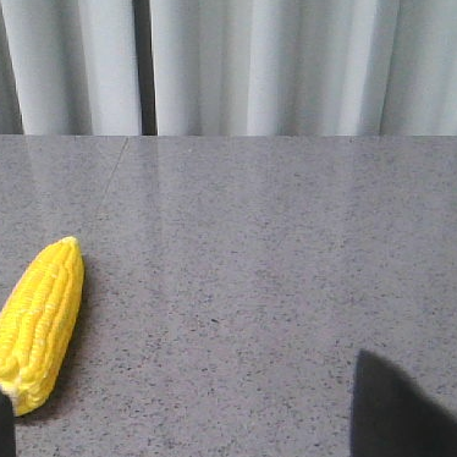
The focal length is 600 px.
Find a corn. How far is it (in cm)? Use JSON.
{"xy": [22, 354], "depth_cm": 35.6}
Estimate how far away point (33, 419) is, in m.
0.374
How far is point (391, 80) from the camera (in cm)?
71.6
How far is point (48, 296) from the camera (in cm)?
40.4
